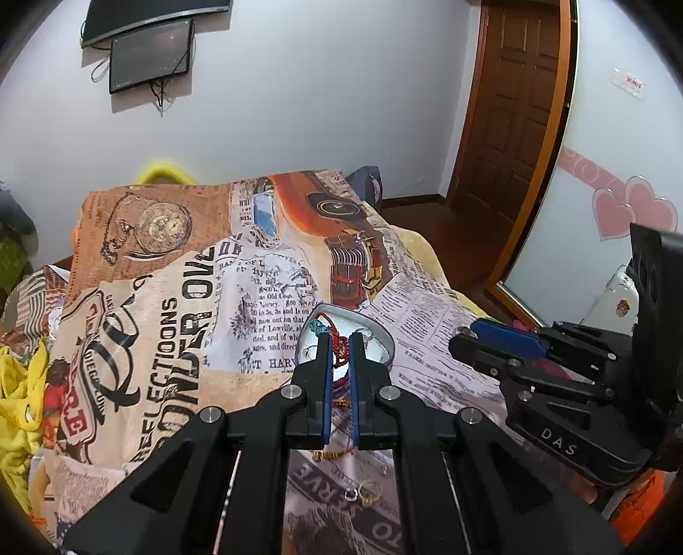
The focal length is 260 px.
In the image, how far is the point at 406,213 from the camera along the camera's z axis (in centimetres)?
192.9

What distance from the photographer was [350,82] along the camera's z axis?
3.881 ft

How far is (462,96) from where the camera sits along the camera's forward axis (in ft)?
5.043

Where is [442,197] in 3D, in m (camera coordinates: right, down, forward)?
(0.883, -0.686, 2.132)

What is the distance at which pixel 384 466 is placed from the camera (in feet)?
0.577

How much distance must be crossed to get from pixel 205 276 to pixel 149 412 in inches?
7.31

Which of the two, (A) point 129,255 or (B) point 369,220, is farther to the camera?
(B) point 369,220

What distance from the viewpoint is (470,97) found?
1.489m

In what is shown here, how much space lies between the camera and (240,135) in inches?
43.76

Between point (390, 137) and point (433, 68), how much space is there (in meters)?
0.644

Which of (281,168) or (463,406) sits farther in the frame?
(281,168)

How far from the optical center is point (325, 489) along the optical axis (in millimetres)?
160

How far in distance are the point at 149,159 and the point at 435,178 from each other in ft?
6.719

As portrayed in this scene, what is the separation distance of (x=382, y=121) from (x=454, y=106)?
0.723m

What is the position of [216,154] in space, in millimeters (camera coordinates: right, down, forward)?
(-631, -605, 1108)

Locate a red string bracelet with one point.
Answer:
[340,348]

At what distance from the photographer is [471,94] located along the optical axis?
147.0cm
